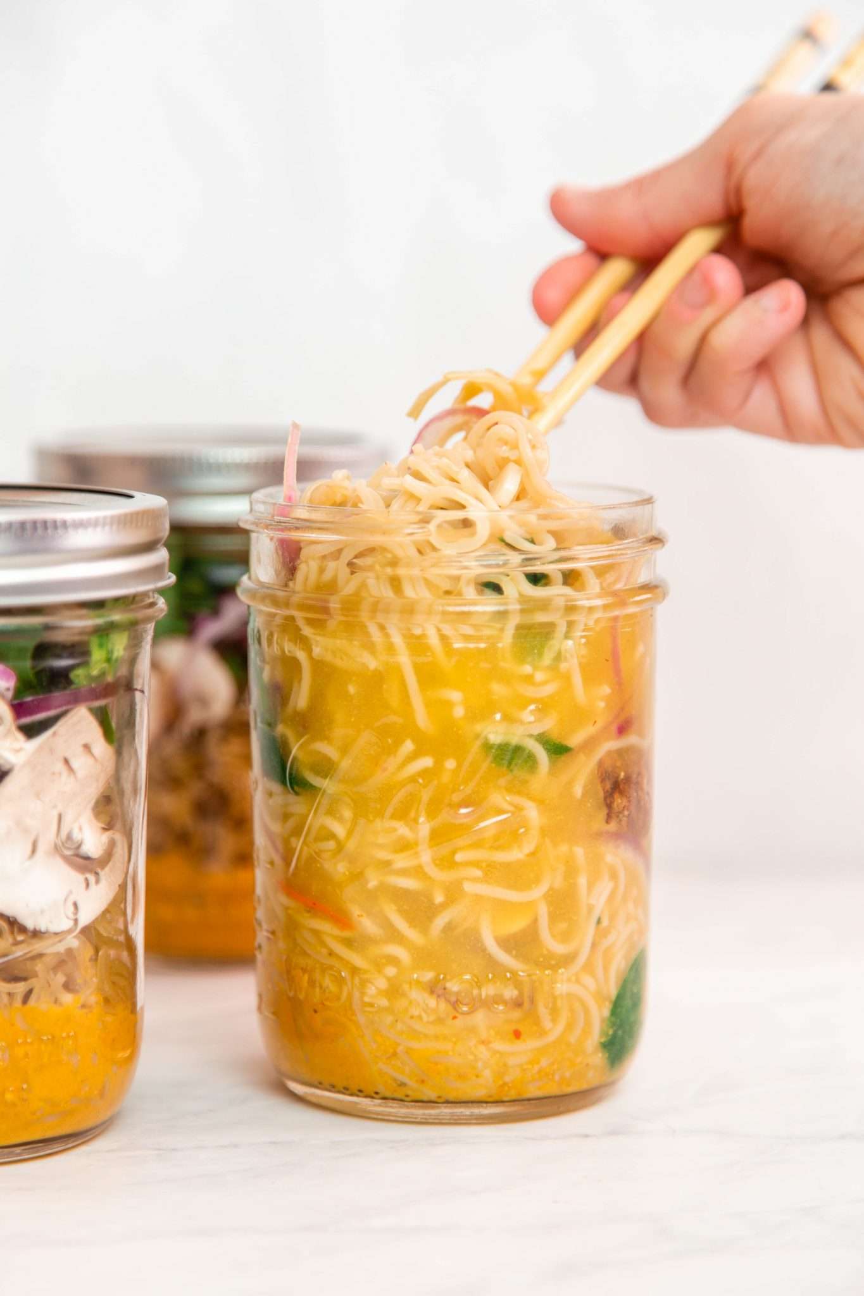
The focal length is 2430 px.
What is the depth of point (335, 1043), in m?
0.506
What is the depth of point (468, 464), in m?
0.515
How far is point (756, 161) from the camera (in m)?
0.600
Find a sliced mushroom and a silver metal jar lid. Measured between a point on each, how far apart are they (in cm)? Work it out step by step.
Sliced mushroom: at (189, 686), depth ≈ 59.6 cm
Silver metal jar lid: at (202, 463), depth ≈ 59.4 cm
Offset across the image ≈ 5.5 cm
Depth offset = 59.6 − 59.4 = 0.2 cm
Total distance = √(offset across the image² + depth offset²) = √(5.5² + 0.2²) = 5.5 cm
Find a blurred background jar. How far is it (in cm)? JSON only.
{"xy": [201, 659], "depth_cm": 59.5}
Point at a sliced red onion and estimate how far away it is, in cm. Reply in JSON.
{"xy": [289, 497], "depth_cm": 51.6}
